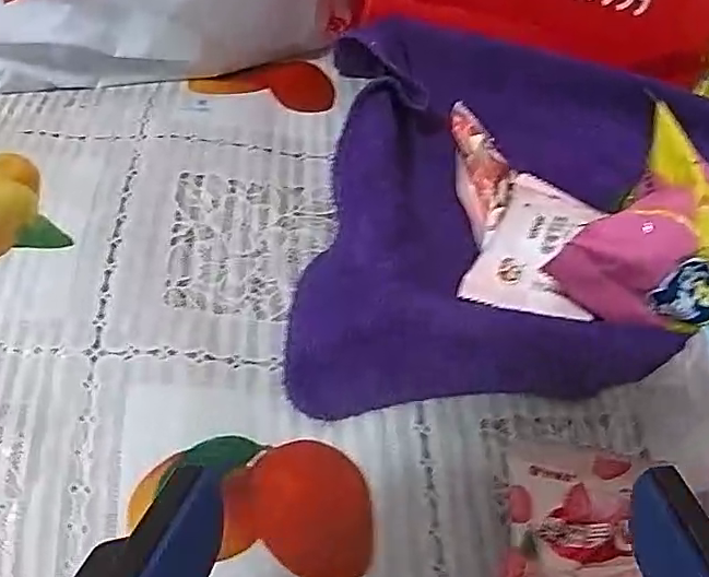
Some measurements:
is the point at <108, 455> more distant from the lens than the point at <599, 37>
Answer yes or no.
No

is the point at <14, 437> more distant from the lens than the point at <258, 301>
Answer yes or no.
No

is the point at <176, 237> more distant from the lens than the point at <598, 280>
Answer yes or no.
Yes

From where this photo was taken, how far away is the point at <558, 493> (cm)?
About 21.5 centimetres

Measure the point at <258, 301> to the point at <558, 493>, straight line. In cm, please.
About 13.5 centimetres

